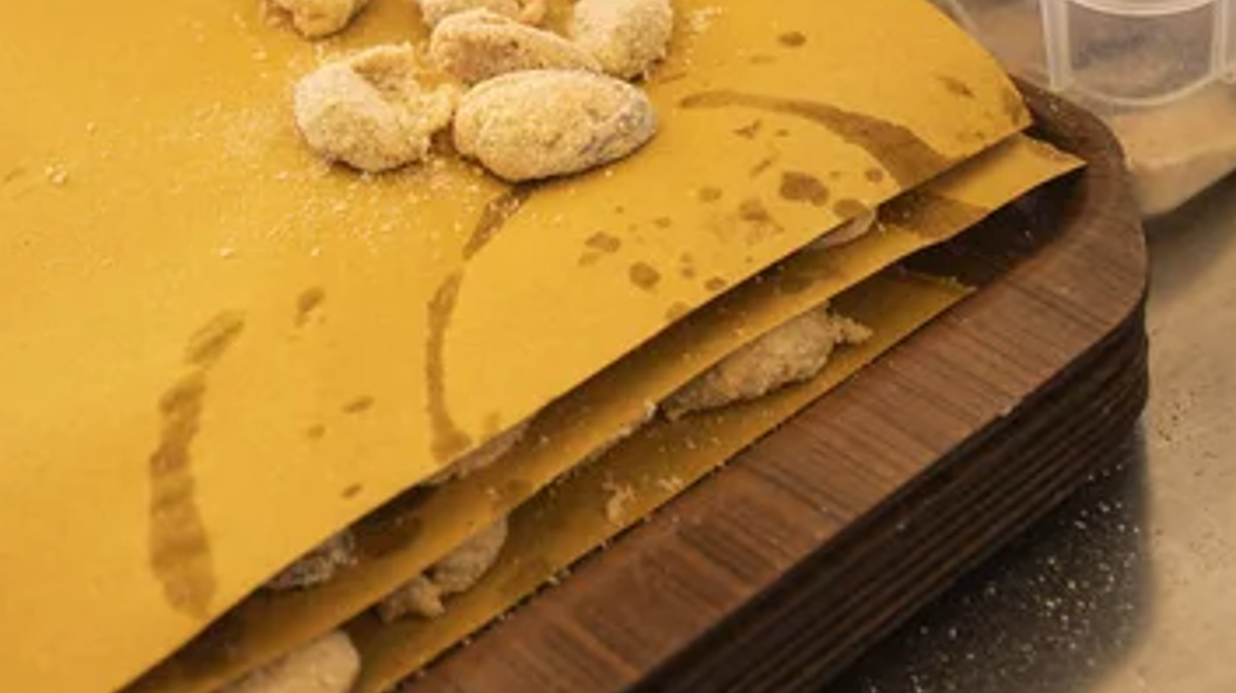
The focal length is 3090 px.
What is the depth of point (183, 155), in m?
0.954
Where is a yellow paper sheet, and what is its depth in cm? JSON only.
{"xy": [561, 442], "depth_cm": 84.9}
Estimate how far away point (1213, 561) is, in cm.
86.0
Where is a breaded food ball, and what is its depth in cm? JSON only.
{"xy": [768, 362], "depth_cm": 86.6}
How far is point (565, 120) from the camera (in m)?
0.914
